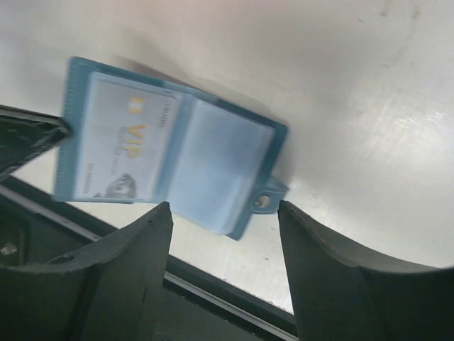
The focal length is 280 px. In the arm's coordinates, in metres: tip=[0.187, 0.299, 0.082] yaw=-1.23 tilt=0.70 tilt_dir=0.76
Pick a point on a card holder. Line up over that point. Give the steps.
Card holder: pixel (174, 150)
Going straight down, the gripper lands at: (251, 175)
Offset right in the image: about -0.060 m
Offset up in the image: about 0.016 m
Image right, in the arm's axes = (cos(yaw), sin(yaw)) = (cos(-1.23), sin(-1.23)) = (0.334, -0.942)
Image up, in the arm's axes = (-sin(yaw), cos(yaw)) = (0.942, 0.334)
Move = offset right * image right + offset up * image up = -0.060 * (0.334, -0.942) + 0.016 * (0.942, 0.334) = (-0.005, 0.062) m
New position = tip + move = (0.187, 0.299) + (-0.005, 0.062) = (0.182, 0.361) m
Length of the move = sqrt((-0.005)^2 + 0.062^2) = 0.062 m
Lined up before the move (within 0.02 m)? 0.062 >= 0.02, so no
